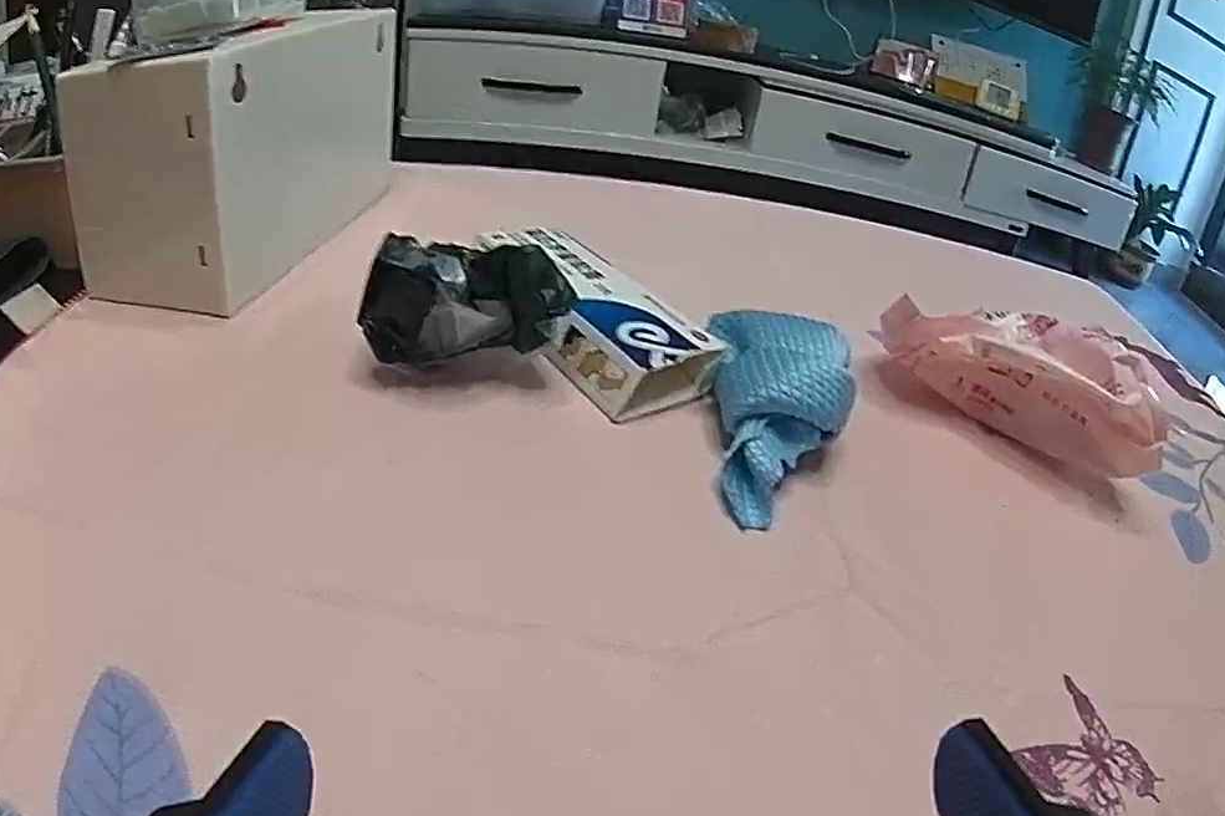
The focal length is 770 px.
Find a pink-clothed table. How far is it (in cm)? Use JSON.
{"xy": [527, 608], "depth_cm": 20.6}
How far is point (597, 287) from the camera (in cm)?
31.0
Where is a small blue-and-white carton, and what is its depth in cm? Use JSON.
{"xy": [624, 329], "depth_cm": 28.9}
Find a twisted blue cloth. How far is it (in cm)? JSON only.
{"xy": [780, 401], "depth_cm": 25.3}
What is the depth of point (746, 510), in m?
0.25
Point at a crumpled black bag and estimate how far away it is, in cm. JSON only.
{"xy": [452, 296], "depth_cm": 25.3}
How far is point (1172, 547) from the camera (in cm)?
27.6
